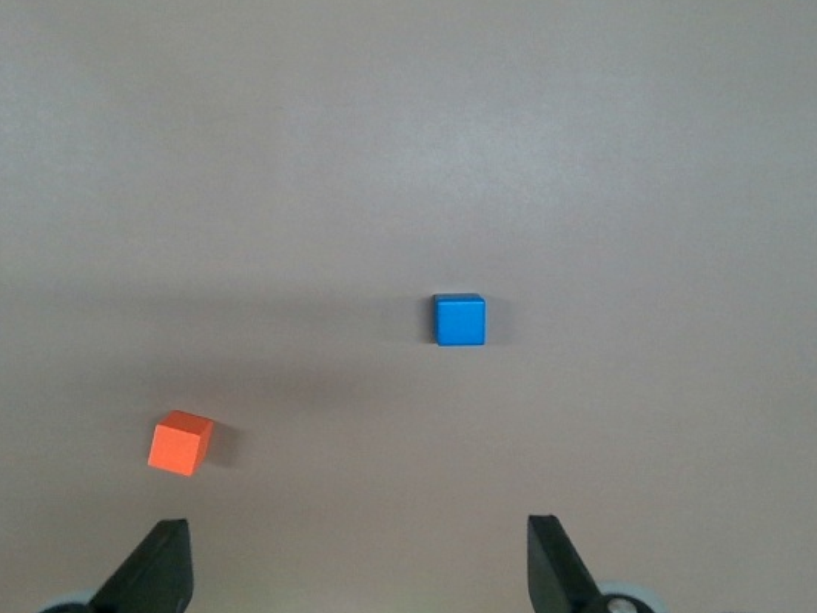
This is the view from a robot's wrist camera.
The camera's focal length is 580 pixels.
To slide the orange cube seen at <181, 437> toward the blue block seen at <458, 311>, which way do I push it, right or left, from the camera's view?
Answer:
right
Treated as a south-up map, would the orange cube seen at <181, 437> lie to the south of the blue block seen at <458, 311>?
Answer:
no
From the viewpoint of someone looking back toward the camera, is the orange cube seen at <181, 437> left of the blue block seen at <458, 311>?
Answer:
no
